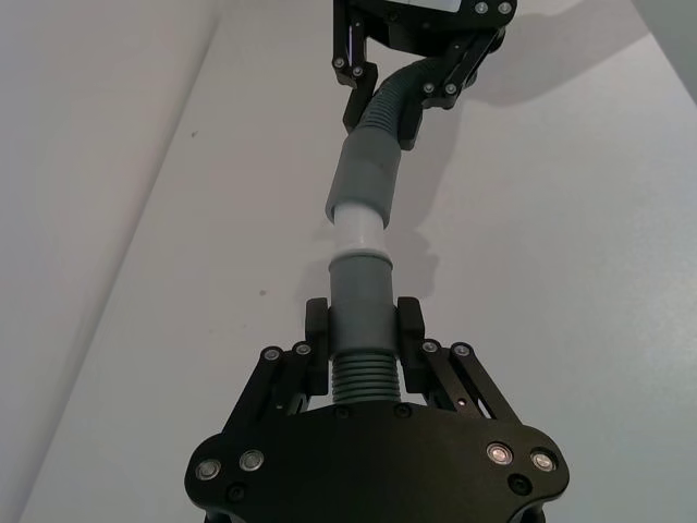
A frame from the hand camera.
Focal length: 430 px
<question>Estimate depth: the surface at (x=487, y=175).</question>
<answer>13.6 in</answer>
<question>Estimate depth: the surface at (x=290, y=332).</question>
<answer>11.1 in</answer>
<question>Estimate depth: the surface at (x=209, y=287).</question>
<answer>12.8 in</answer>
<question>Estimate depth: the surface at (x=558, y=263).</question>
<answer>10.9 in</answer>
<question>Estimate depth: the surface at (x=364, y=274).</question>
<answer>6.1 in</answer>
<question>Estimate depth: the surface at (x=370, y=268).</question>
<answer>6.2 in</answer>
